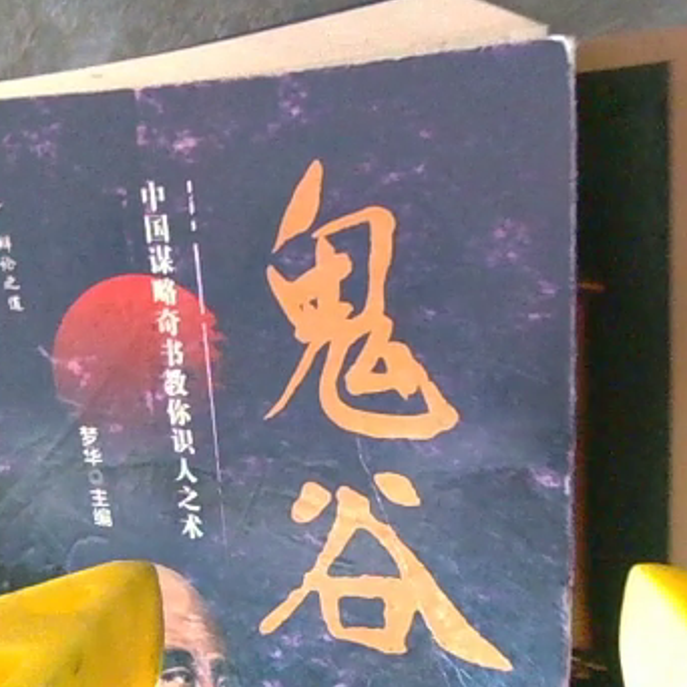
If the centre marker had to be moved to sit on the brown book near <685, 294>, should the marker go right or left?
right
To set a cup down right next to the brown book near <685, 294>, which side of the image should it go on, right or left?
right
